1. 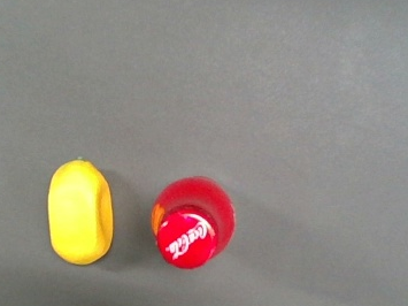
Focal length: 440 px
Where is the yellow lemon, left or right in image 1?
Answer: left
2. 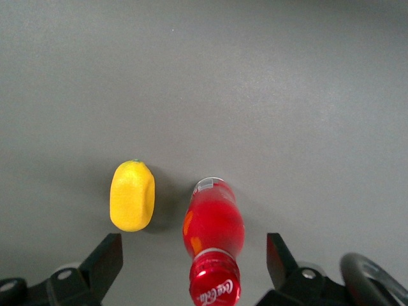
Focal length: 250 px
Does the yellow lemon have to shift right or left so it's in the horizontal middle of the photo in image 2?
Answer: right
